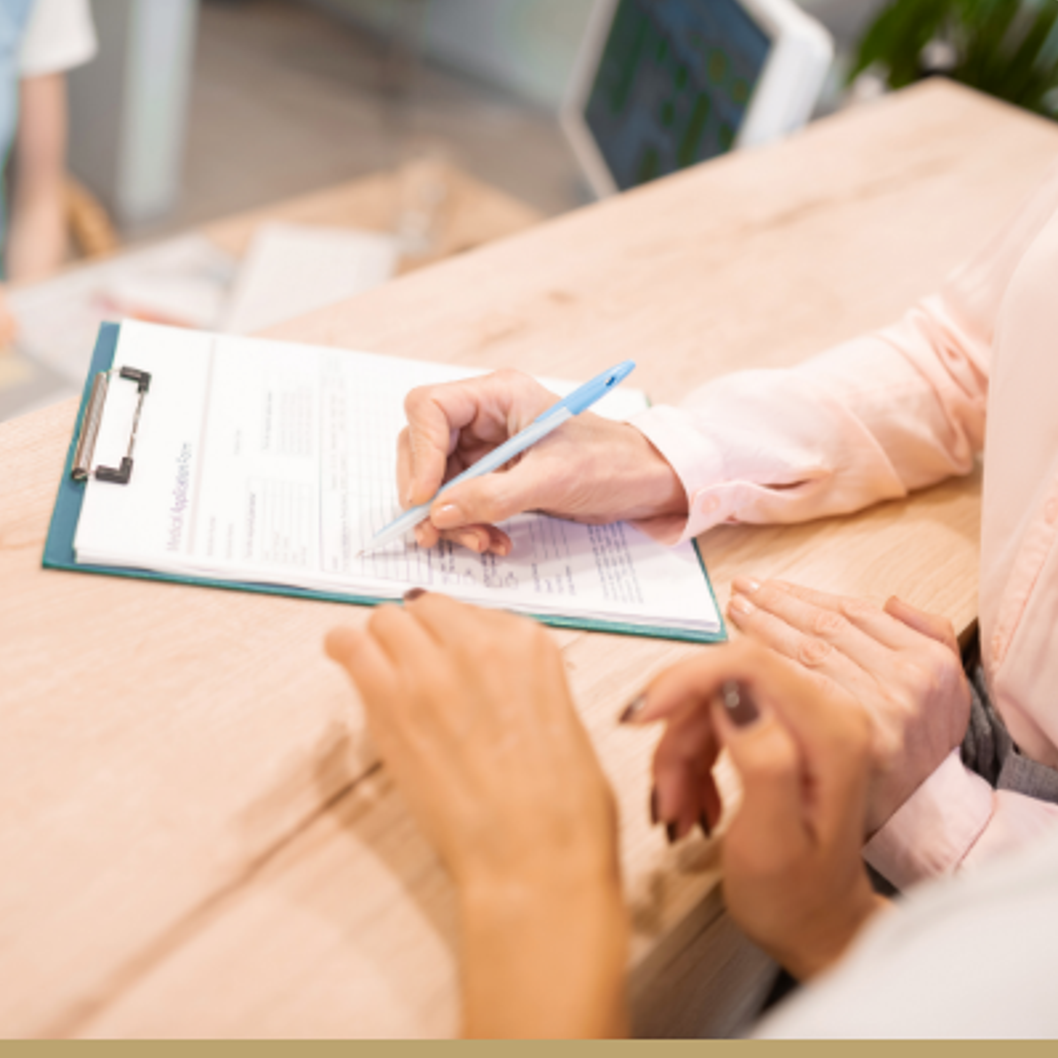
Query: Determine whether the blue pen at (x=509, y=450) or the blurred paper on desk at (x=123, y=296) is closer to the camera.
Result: The blue pen
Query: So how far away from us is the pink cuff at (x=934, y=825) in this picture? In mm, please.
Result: 562 mm
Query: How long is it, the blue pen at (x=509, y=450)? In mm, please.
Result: 136 mm
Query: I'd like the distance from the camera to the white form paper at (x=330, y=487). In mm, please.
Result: 613 mm
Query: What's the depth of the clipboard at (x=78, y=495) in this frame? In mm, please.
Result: 584 mm
